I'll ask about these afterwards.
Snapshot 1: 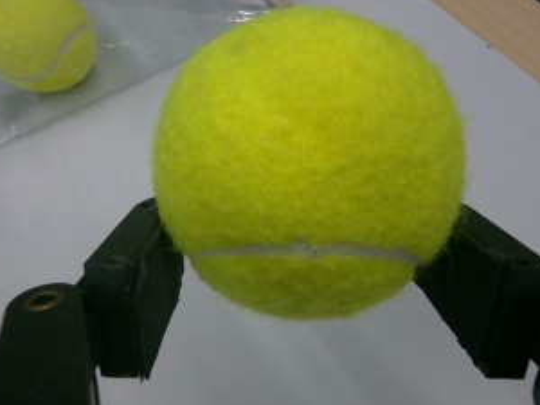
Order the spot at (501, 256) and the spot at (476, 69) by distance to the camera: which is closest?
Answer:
spot at (501, 256)
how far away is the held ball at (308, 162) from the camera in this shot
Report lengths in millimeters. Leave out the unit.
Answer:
59
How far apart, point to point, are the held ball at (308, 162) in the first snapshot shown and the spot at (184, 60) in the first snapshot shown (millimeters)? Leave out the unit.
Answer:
246
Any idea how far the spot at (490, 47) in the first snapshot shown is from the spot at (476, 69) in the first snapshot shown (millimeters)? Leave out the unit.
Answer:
25
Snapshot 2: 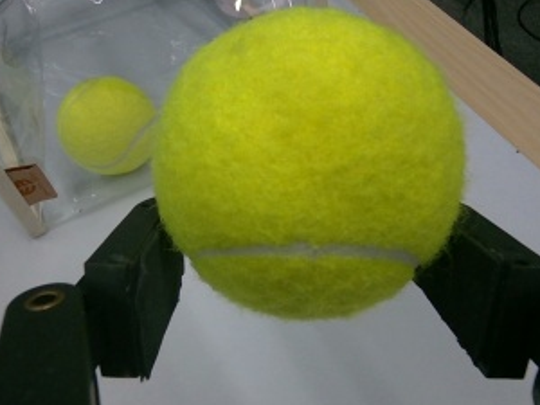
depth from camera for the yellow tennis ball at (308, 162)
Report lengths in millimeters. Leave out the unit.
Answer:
59
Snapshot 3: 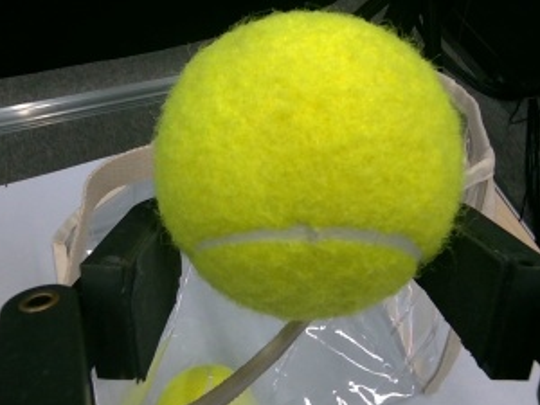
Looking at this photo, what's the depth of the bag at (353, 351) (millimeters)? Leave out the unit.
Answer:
313
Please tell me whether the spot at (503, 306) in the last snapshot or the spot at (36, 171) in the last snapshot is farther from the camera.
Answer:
spot at (36, 171) in the last snapshot
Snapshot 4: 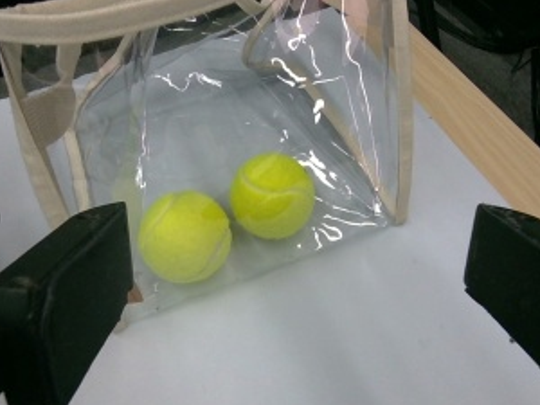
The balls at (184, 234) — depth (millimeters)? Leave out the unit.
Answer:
258
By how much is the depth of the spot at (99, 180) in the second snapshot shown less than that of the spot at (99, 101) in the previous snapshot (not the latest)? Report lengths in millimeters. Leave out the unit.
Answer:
869
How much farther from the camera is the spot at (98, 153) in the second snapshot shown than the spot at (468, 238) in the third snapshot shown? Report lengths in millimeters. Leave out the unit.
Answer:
169
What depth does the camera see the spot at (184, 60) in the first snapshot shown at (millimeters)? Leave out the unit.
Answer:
276
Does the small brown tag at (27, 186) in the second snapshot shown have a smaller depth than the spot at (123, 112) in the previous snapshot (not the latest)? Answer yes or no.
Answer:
Yes
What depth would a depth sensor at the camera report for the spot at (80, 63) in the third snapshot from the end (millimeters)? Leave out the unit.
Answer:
344
